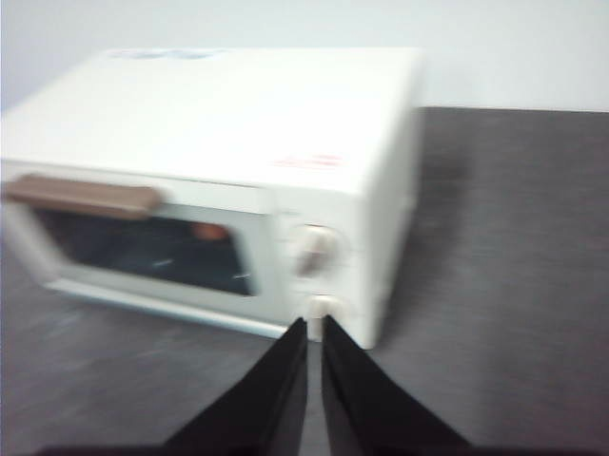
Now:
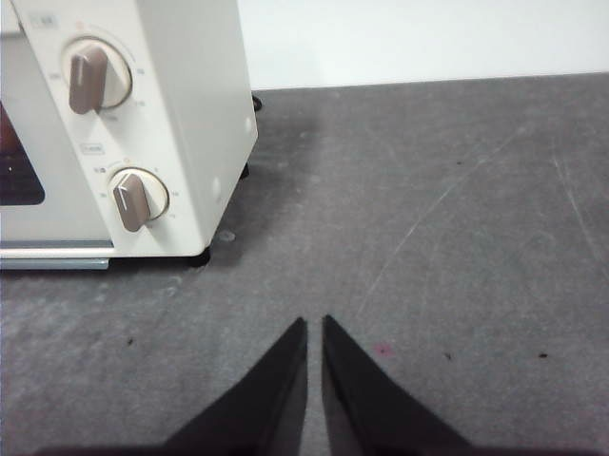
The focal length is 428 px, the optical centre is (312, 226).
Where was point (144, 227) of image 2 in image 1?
hidden
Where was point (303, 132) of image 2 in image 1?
[450, 180]
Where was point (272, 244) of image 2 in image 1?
[420, 329]
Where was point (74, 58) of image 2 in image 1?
[310, 249]
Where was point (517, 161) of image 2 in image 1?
out of view
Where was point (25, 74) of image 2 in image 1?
[263, 231]
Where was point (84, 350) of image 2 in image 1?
hidden
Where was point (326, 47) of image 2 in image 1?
[488, 71]
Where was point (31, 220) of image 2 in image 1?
[242, 298]
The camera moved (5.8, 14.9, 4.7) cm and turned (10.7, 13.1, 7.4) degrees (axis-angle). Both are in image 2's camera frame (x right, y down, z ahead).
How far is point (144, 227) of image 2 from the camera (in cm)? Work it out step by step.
In image 1: hidden, so can't triangulate
Estimated depth ~ 28.2 cm
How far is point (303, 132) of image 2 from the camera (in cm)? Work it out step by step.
In image 1: (450, 180)
Lens distortion: small
With the camera's turn undone = (450, 180) rotated by (-10.7, -13.1, -7.4) degrees = (346, 250)
Parallax in y = 250 - 132 = 118 px
Pixels from centre = 250 - 226 = 24 px
Depth = (focal length * move down - pixels from centre * move ahead) / parallax = (428 * 14.9 - 24 * 4.7) / 118 = (6377.2 - 112.8) / 118 = 6264.4 / 118 = 53.1 cm
